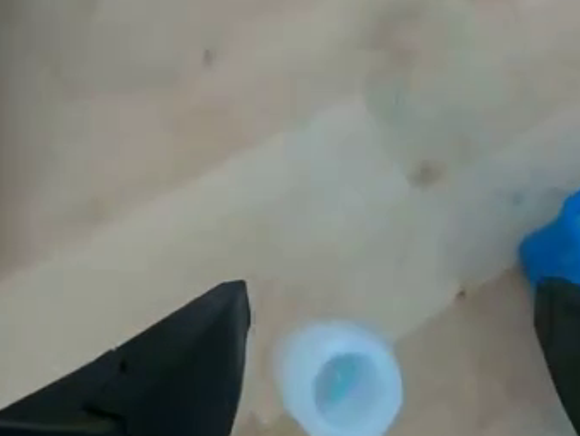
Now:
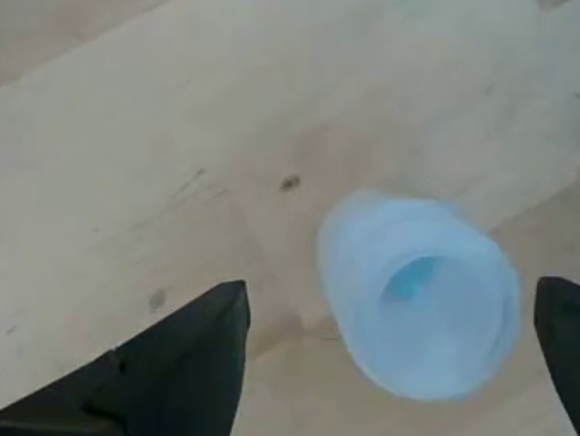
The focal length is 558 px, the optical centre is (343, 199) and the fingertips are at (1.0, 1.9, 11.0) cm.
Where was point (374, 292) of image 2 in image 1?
[313, 376]
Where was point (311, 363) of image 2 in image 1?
out of view
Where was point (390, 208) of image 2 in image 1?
[321, 331]
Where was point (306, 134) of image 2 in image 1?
[261, 283]
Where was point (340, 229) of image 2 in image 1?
[287, 348]
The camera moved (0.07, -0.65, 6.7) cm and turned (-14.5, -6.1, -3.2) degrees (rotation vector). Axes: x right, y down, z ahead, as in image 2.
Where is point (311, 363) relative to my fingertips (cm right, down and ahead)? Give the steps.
Match in image 1: out of view, so can't triangulate
Depth ≈ 15.6 cm
Right of the camera = (x − centre x) × depth / focal length = (311 − 343) × 15.6 / 558 = -0.9 cm
Down from the camera = (y − centre y) × depth / focal length = (363 − 199) × 15.6 / 558 = 4.6 cm
Offset = (right, down, depth) − fingertips = (-0.9, 4.6, 15.6) − (1.0, 1.9, 11.0) = (-1.9, 2.7, 4.6) cm
Between the fingers? no
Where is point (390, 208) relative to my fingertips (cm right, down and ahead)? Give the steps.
Match in image 1: (321, 331)
Lens distortion: small
With the camera's turn undone = (321, 331) rotated by (14.5, 6.1, 3.2) degrees = (377, 188)
Parallax in y = 188 − 208 = -20 px
Pixels from centre = 188 − 199 = -11 px
Depth = (focal length × move down − pixels from centre × move ahead) / parallax = (558 × (-0.65) − (-11) × 6.7) / (-20) = (-362.7 − (-73.7)) / (-20) = -289 / (-20) = 14.4 cm
Right of the camera = (x − centre x) × depth / focal length = (390 − 343) × 14.4 / 558 = 1.2 cm
Down from the camera = (y − centre y) × depth / focal length = (208 − 199) × 14.4 / 558 = 0.2 cm
Offset = (right, down, depth) − fingertips = (1.2, 0.2, 14.4) − (1.0, 1.9, 11.0) = (0.2, -1.7, 3.4) cm
Between the fingers? no
